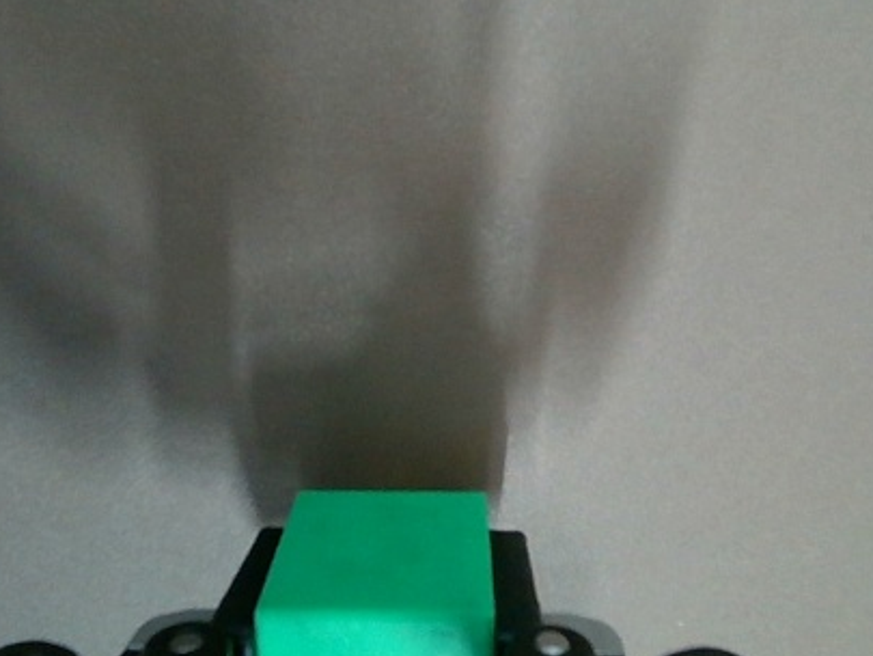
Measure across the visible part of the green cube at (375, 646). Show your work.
Real span ≈ 3.3 cm
Opposite edges: (255, 646), (492, 646)
Apparent span = 492 − 255 = 237 px
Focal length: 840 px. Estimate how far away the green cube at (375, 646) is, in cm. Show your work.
Distance from the camera = focal length × real span ÷ apparent span = 840 × 3.3 ÷ 237 = 11.7 cm
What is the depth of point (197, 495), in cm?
16.3
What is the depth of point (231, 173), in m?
0.140
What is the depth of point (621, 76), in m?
0.136
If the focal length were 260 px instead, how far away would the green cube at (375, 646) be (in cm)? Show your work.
Distance from the camera = focal length × real span ÷ apparent span = 260 × 3.3 ÷ 237 = 3.6 cm
